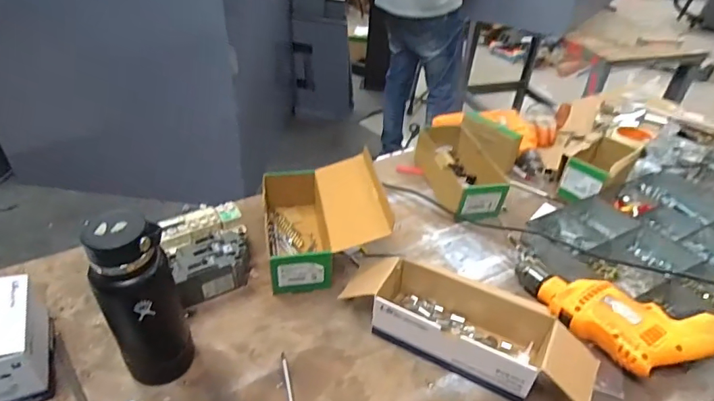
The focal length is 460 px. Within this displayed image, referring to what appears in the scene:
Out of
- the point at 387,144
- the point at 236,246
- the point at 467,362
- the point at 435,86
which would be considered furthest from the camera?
the point at 387,144

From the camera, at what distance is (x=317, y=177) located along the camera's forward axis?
2.780 ft

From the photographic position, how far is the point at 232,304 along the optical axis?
0.723 meters

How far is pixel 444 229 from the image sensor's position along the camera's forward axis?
891mm

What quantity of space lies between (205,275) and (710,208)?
932 mm

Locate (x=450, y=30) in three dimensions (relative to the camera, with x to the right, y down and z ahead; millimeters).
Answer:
(346, -637, 1792)

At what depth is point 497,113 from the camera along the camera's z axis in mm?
1125

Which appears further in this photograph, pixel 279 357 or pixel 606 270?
pixel 606 270

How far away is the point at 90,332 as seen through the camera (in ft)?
2.176

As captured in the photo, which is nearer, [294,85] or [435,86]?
[435,86]

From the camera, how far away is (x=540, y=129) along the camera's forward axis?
3.774 feet

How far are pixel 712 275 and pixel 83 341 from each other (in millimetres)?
972

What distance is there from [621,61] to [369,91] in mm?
1335

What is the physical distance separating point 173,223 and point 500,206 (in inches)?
23.73

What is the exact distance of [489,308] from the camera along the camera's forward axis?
0.694 meters

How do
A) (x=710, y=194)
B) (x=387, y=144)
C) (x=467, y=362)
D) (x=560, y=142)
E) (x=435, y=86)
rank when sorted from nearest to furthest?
(x=467, y=362) < (x=710, y=194) < (x=560, y=142) < (x=435, y=86) < (x=387, y=144)

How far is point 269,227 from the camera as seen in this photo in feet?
2.769

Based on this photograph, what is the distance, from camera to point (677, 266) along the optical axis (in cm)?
82.5

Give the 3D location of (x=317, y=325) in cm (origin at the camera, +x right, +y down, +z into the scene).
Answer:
(-6.0, 19.0, 68.8)

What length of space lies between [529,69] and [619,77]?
78.8 centimetres

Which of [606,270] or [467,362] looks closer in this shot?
[467,362]

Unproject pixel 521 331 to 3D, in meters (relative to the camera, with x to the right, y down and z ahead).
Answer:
(0.232, 0.187, 0.667)

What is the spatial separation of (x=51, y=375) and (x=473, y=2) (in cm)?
209.6
